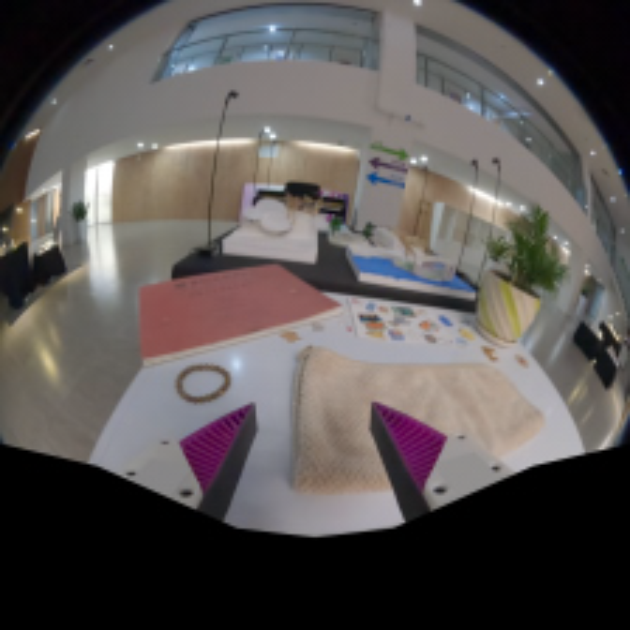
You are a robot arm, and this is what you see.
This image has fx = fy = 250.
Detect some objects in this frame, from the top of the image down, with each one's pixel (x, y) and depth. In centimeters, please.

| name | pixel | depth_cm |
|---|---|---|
| potted green plant | [336, 223] | 119.5 |
| black microphone stand | [209, 248] | 77.7 |
| red book | [206, 310] | 41.7 |
| sticker sheet | [372, 319] | 49.3 |
| beige cloth | [336, 395] | 27.0 |

